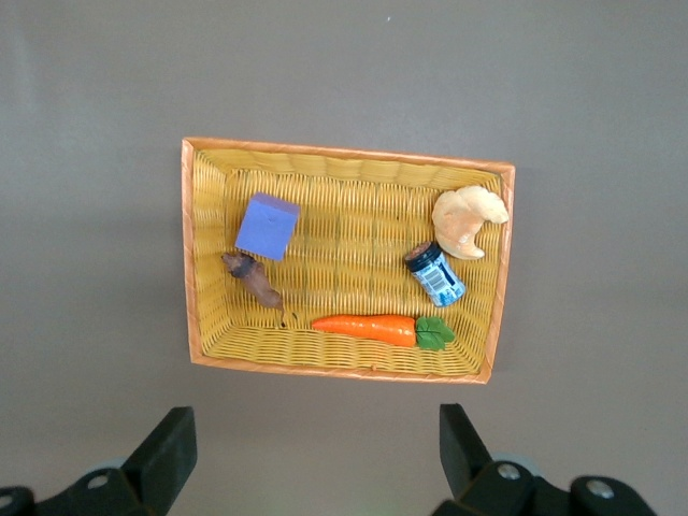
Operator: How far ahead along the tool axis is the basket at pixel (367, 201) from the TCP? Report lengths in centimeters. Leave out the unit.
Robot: 40.1
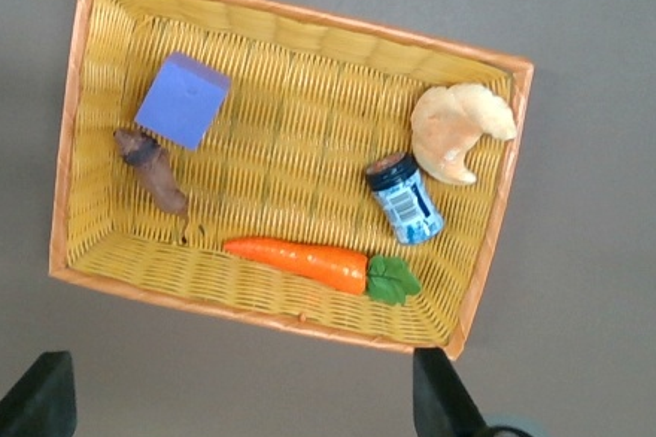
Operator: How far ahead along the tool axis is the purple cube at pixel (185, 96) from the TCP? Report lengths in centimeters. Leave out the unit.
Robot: 33.6
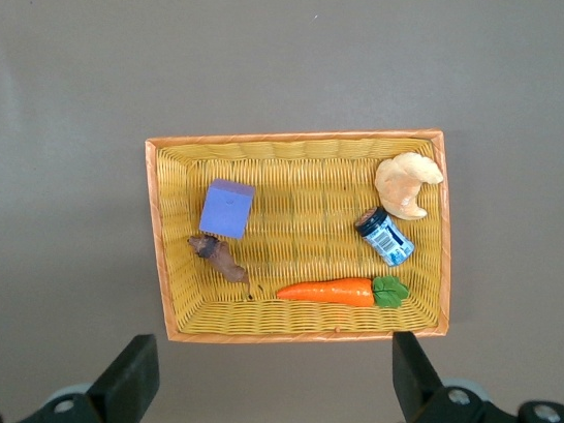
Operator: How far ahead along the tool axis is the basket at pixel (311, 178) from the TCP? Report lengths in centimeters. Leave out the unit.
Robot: 42.8
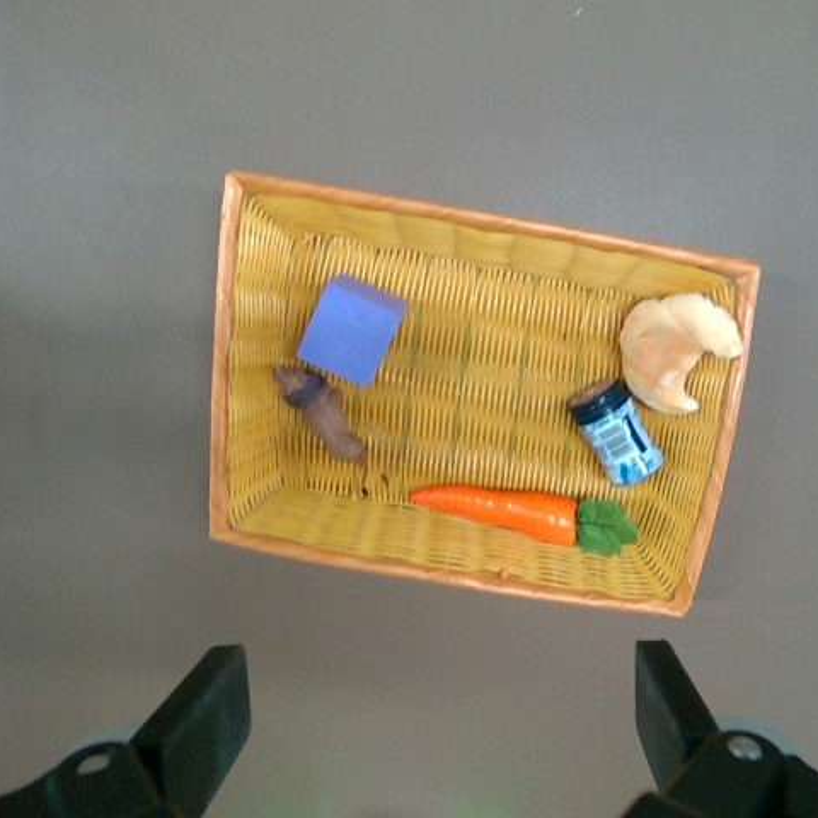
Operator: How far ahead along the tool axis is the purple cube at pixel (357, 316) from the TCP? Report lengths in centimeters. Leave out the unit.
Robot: 33.0
